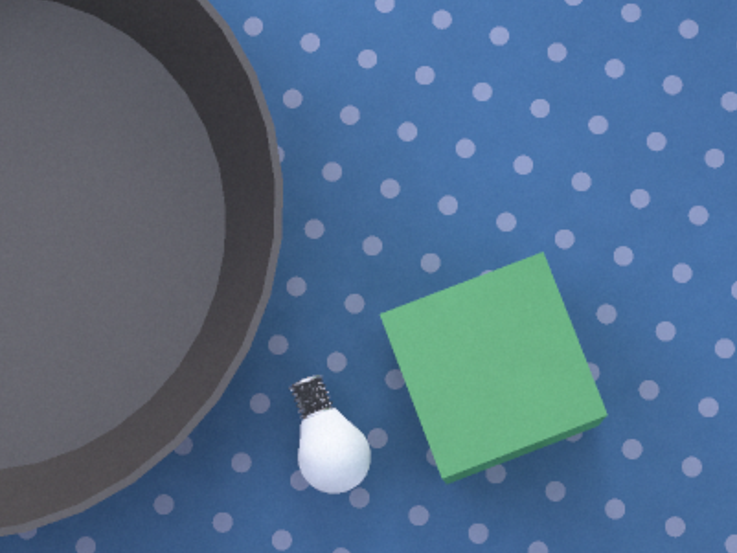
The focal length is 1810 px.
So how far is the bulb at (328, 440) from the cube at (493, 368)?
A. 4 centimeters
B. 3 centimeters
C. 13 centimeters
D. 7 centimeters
D

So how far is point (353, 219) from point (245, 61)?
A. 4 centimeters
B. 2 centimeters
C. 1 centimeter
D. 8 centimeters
D

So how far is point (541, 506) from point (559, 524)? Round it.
1 centimeter

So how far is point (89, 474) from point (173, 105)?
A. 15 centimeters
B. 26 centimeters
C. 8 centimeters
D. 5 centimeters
A

